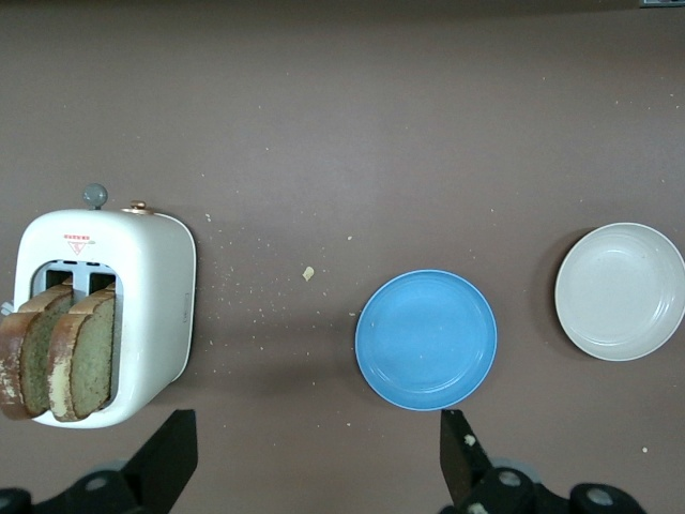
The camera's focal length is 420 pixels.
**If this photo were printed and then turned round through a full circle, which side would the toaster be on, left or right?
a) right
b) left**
b)

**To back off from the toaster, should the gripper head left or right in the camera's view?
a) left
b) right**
b)

